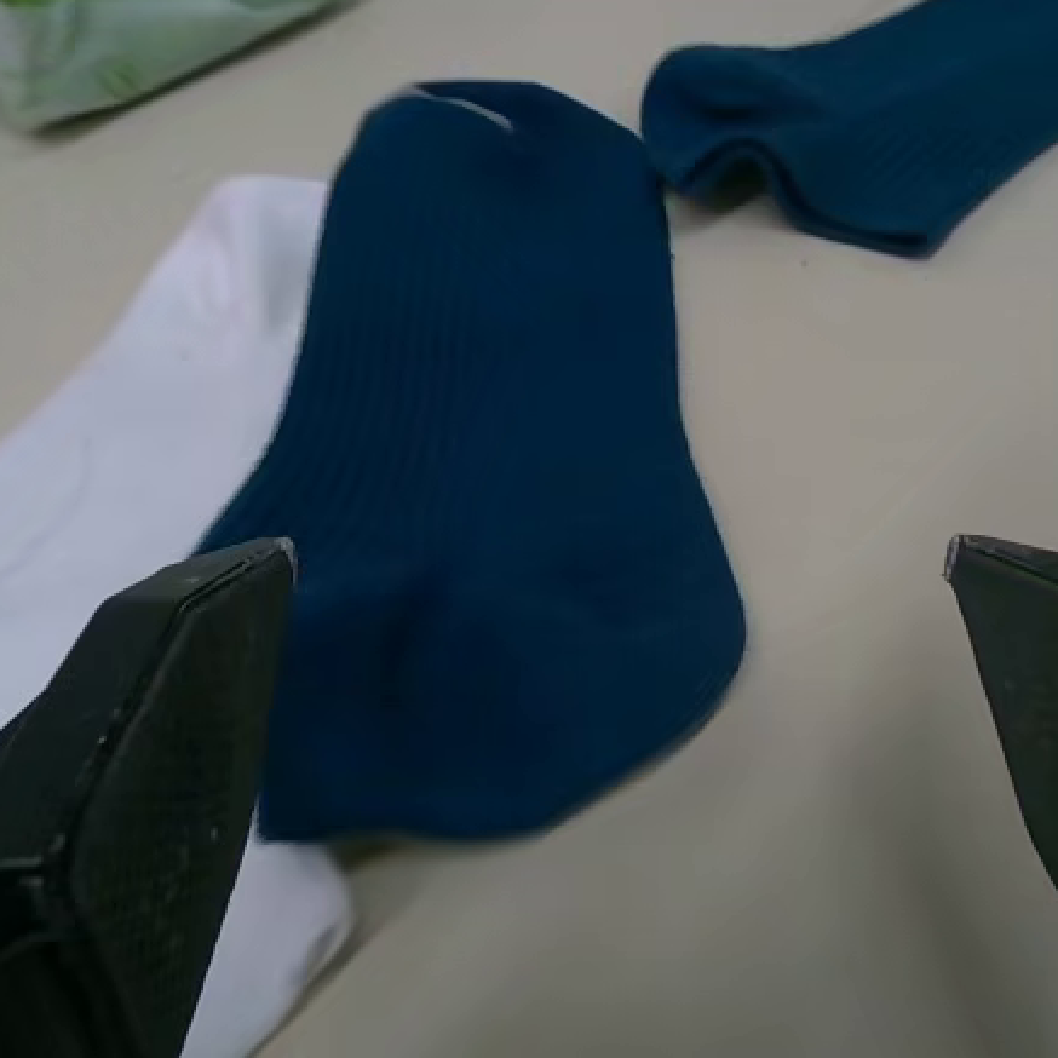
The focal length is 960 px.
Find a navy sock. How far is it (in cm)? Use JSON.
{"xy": [521, 616], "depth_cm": 14.5}
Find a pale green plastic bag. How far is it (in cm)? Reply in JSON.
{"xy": [69, 3], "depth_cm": 31.6}
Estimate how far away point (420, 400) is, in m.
0.183
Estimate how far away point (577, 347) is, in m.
0.196
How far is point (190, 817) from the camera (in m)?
0.071
